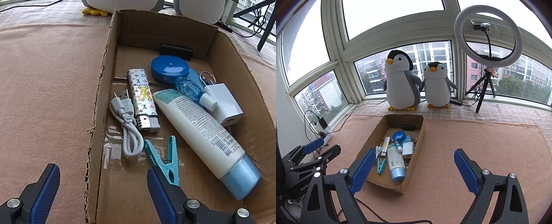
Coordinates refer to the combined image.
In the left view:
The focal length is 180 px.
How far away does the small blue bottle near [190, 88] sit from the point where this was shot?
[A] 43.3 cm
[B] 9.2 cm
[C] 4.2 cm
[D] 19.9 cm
[D] 19.9 cm
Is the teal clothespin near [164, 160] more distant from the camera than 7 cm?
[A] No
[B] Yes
[B] Yes
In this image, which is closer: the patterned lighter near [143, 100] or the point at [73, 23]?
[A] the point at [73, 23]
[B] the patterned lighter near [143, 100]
[B] the patterned lighter near [143, 100]
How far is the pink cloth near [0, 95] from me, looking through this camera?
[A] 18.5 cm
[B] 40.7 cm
[A] 18.5 cm
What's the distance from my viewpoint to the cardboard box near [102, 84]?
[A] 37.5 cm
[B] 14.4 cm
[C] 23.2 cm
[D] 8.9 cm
[B] 14.4 cm
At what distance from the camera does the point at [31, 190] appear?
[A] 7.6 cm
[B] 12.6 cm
[A] 7.6 cm
